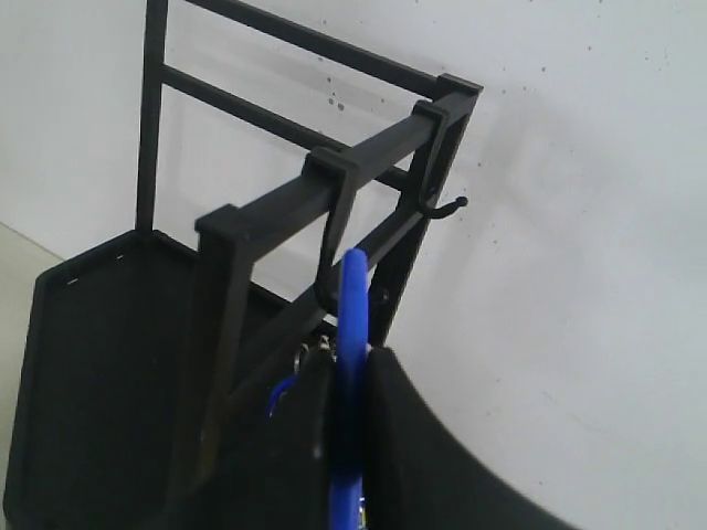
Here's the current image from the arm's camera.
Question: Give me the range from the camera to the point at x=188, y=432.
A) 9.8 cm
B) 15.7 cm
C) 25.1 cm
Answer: B)

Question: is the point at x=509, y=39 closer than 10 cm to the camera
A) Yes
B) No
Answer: B)

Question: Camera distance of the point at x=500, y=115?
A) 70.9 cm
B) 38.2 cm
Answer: B)

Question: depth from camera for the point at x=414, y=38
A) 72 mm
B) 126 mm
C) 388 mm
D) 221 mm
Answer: C)

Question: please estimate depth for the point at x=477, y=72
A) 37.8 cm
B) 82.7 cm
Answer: A)

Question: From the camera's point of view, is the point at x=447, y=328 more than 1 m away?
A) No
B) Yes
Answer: A)

